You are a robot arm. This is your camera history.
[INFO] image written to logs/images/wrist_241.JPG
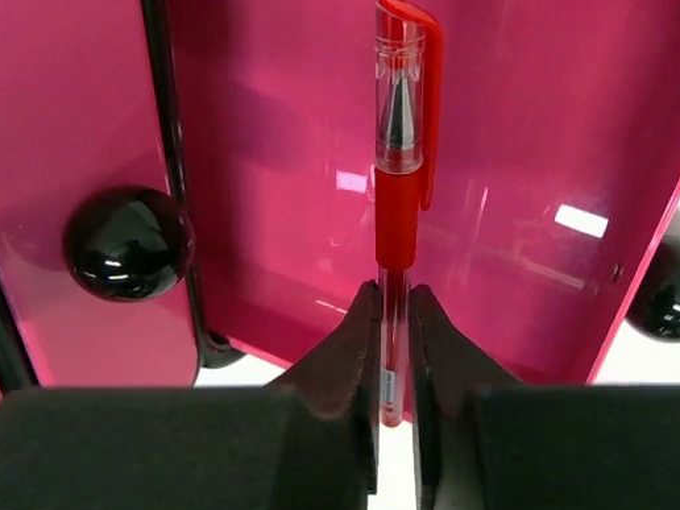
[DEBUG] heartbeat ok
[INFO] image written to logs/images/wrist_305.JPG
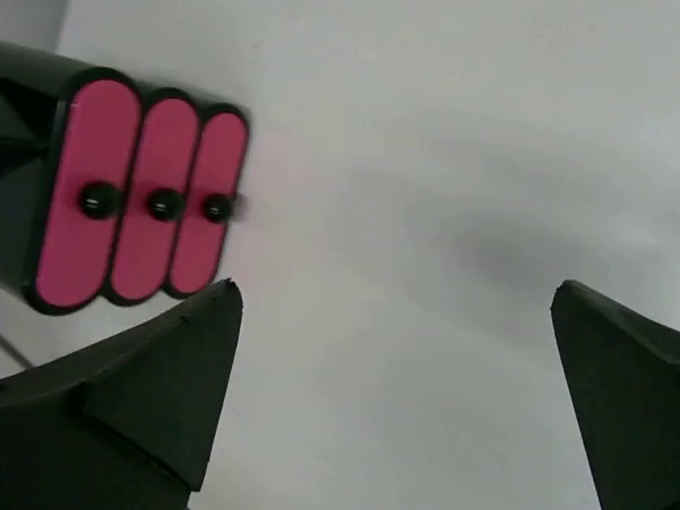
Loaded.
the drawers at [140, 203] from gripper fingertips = 34.6 cm.
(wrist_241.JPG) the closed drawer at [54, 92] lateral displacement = Left 7.8 cm.
